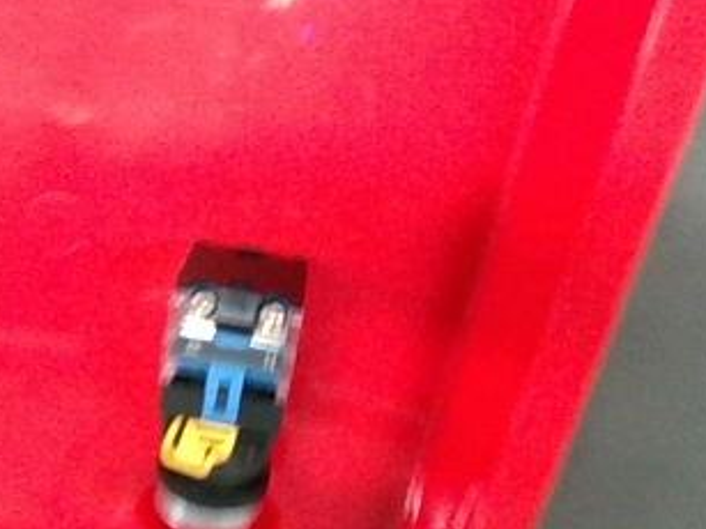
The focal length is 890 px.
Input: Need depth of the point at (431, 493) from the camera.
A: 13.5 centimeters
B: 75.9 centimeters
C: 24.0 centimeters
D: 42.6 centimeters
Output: C
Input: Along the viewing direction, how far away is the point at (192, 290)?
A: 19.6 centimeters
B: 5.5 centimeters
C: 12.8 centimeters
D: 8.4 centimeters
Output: A
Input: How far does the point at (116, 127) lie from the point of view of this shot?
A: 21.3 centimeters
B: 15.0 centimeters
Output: A
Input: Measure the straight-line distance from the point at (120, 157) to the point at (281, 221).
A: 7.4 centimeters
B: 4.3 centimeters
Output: B
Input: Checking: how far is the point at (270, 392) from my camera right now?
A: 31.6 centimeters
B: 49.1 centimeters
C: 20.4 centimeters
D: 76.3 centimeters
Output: C
